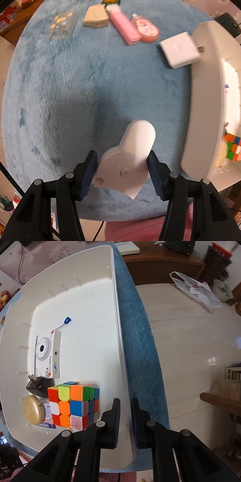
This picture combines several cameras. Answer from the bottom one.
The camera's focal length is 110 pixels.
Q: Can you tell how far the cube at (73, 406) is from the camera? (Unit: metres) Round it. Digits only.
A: 0.12
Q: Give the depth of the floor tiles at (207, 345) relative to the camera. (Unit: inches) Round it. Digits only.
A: 31
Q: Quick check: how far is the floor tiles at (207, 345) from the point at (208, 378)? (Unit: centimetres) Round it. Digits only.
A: 29
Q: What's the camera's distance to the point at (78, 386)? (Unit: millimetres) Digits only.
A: 124
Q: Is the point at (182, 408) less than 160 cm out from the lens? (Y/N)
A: Y
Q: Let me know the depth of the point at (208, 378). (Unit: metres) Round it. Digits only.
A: 0.75
